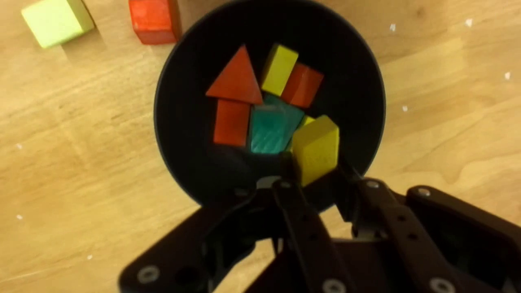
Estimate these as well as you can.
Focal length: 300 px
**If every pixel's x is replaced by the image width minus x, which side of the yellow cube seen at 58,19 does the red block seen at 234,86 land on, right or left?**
left

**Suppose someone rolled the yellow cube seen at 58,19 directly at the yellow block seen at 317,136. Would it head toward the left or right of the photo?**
right

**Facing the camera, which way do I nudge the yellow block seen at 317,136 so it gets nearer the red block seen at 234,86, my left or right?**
right

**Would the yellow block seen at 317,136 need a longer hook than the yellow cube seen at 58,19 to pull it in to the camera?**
no

